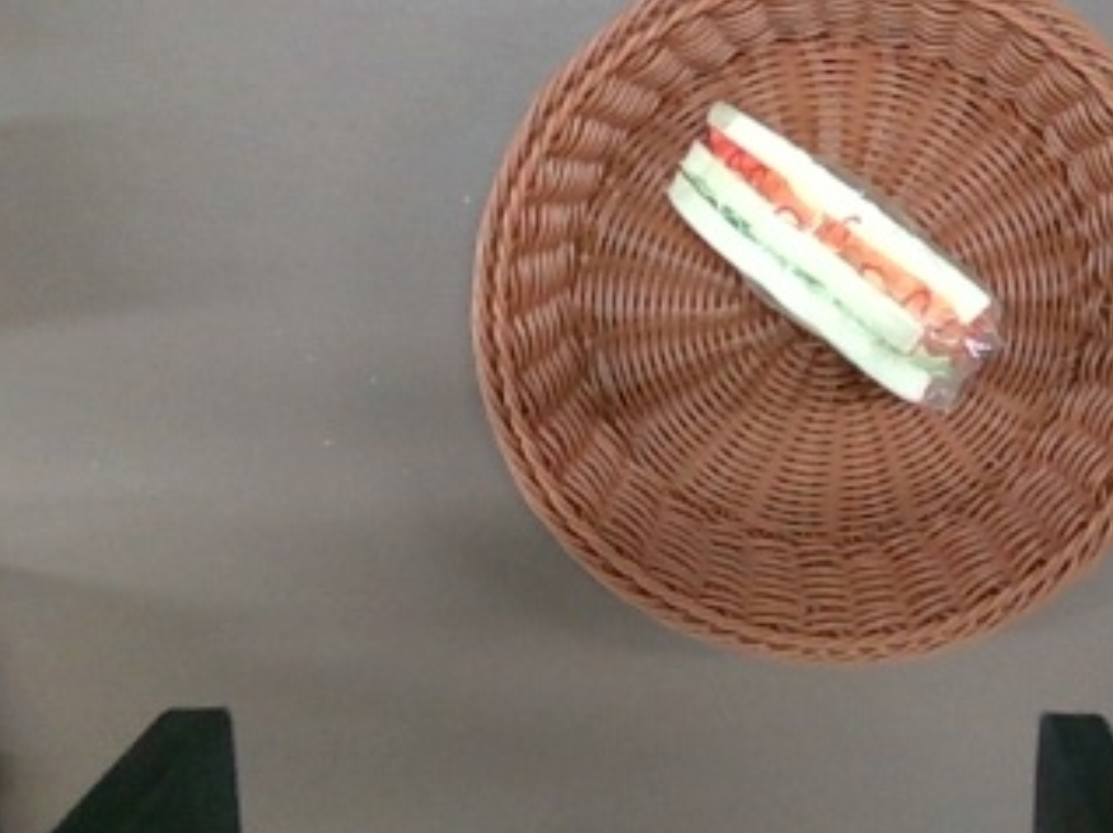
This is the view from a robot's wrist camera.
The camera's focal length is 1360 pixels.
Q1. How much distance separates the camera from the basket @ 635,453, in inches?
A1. Approximately 23.3 in.

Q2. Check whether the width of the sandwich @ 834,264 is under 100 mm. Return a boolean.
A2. true

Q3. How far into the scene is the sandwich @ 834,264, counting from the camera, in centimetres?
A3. The depth is 49.4 cm.

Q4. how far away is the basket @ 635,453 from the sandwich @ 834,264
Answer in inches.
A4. Best guess: 5.9 in.

